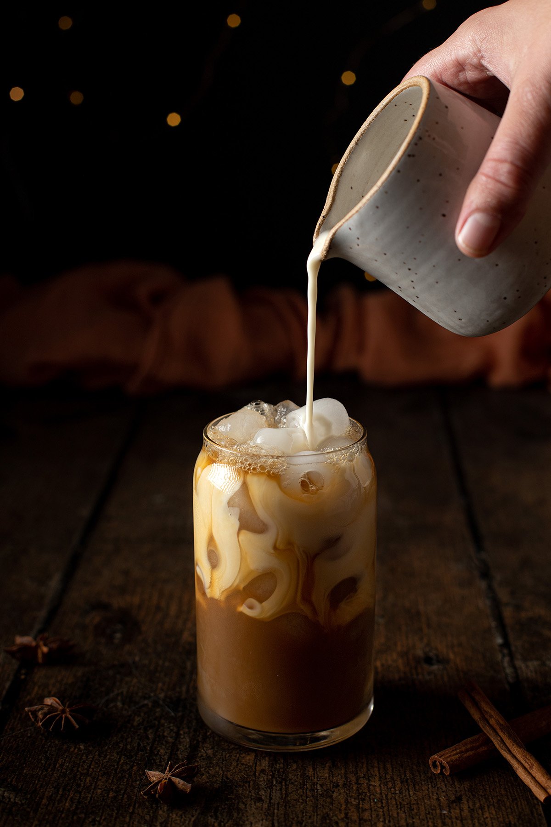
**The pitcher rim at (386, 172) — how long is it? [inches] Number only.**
3.2

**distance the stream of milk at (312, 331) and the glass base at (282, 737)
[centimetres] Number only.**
17.0

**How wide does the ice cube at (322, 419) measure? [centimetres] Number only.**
2.6

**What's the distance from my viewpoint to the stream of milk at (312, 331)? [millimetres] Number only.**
531

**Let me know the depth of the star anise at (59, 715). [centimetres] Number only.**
54.7

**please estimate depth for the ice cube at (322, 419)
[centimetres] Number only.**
53.8

